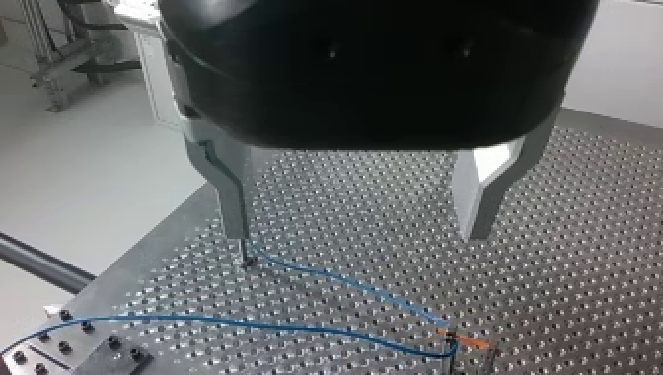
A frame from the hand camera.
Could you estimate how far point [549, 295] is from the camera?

651 mm.

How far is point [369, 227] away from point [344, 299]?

119 mm.

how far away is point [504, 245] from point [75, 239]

1412 mm.

